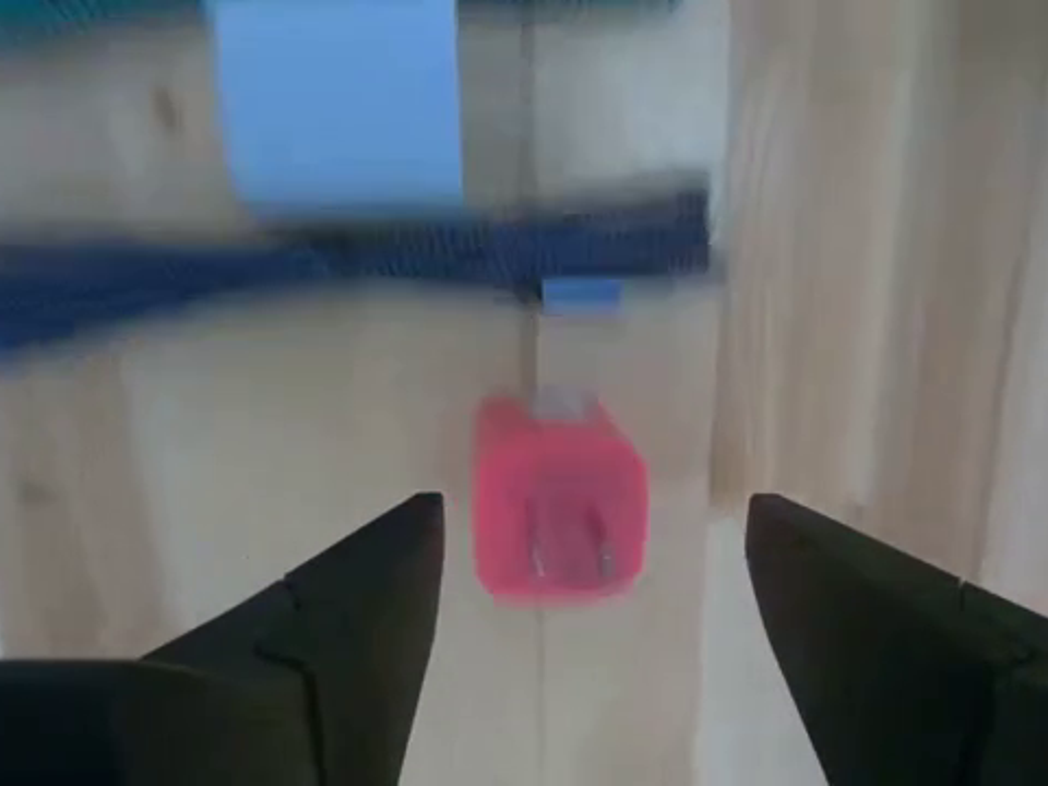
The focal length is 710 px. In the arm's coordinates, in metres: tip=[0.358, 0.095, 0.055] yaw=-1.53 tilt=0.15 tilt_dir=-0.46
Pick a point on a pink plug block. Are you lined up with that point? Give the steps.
Pink plug block: at (560, 468)
Where the gripper would land: (575, 462)
Gap right in the picture ≈ -0.003 m
Gap up in the picture ≈ -0.001 m
Picture right, in the arm's axes = (cos(yaw), sin(yaw)) = (cos(-1.53), sin(-1.53)) = (0.041, -0.999)
Picture up, in the arm's axes = (-sin(yaw), cos(yaw)) = (0.999, 0.041)
Move = gap right × picture right + gap up × picture up = -0.003 × (0.041, -0.999) + (-0.001) × (0.999, 0.041) = (-0.001, 0.003) m
New position = tip + move = (0.358, 0.095) + (-0.001, 0.003) = (0.357, 0.098) m
Distance to move = √((-0.001)² + 0.003²) = 0.003 m
Lined up (within 0.02 m)? 0.003 < 0.02, so yes
